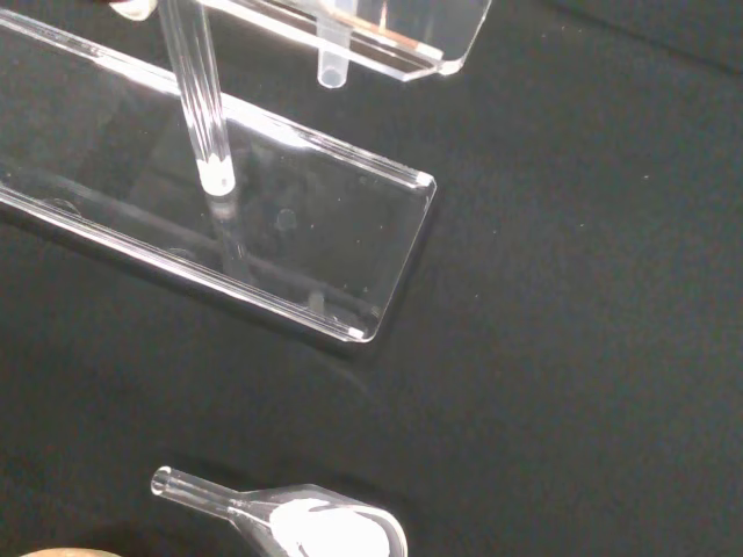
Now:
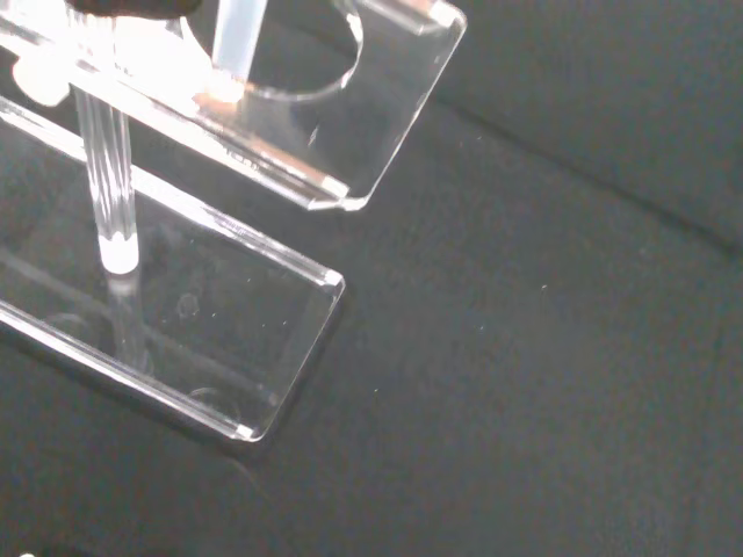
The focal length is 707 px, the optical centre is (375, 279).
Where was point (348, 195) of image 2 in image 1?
[443, 58]
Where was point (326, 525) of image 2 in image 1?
[439, 420]
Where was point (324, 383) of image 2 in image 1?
[424, 288]
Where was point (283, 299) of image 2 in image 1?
[377, 210]
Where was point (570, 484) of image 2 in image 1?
[684, 371]
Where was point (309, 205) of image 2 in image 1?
[404, 78]
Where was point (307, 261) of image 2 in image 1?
[396, 166]
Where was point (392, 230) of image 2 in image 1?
[480, 132]
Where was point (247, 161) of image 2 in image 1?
[337, 39]
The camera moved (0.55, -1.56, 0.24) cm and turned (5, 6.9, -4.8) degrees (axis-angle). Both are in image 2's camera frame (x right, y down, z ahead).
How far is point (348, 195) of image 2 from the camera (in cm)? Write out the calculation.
Match in image 1: (443, 58)
Lens distortion: small
With the camera's turn undone = (443, 58) rotated by (-5, -6.9, 4.8) degrees = (372, 128)
Shift in y = 128 − 195 = -67 px
Pixels from centre = 128 − 279 = -151 px
Depth = (focal length × move down − pixels from centre × move ahead) ÷ shift = (707 × (-1.56) − (-151) × 0.24) ÷ (-67) = (-1102.92 − (-36.24)) ÷ (-67) = -1066.68 ÷ (-67) = 15.9 cm
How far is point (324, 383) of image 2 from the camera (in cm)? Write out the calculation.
Match in image 1: (424, 288)
Lens distortion: small
With the camera's turn undone = (424, 288) rotated by (-5, -6.9, 4.8) degrees = (335, 350)
Shift in y = 350 − 383 = -33 px
Pixels from centre = 350 − 279 = 71 px
Depth = (focal length × move down − pixels from centre × move ahead) ÷ shift = (707 × (-1.56) − 71 × 0.24) ÷ (-33) = (-1102.92 − 17.04) ÷ (-33) = -1119.96 ÷ (-33) = 33.9 cm
